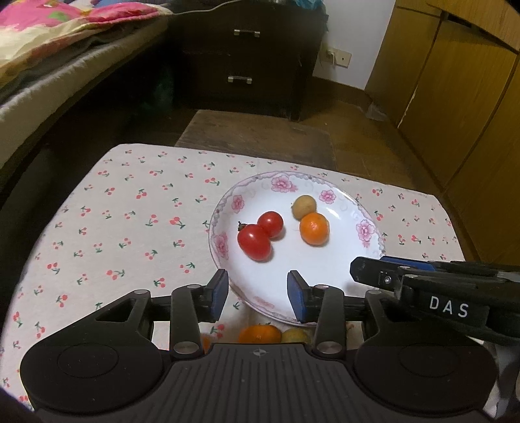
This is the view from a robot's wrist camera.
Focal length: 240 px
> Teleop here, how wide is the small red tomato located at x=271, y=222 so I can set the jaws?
2.6 cm
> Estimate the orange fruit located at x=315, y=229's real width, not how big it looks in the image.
3.3 cm
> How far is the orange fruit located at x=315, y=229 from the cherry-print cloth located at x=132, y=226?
20.2 cm
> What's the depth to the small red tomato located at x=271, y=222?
24.8 cm
